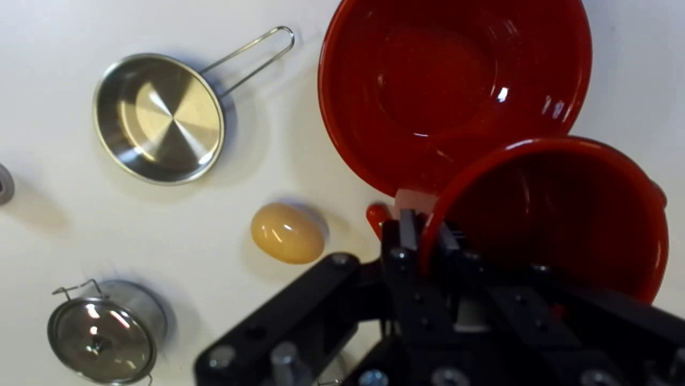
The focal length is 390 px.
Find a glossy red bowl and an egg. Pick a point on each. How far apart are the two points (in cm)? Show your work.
Glossy red bowl: pixel (455, 75), depth ≈ 28.7 cm
Egg: pixel (284, 229), depth ≈ 31.0 cm
Gap in the image plane ≈ 17.2 cm
Depth gap = 31.0 - 28.7 = 2.3 cm
Straight-line distance = sqrt(gap in the image plane^2 + depth gap^2) = sqrt(17.2^2 + 2.3^2) = 17.4 cm
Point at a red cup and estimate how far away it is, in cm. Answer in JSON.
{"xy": [555, 204], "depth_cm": 19.1}
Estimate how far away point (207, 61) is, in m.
0.306
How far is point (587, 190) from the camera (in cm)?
16.8
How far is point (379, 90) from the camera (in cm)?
29.4
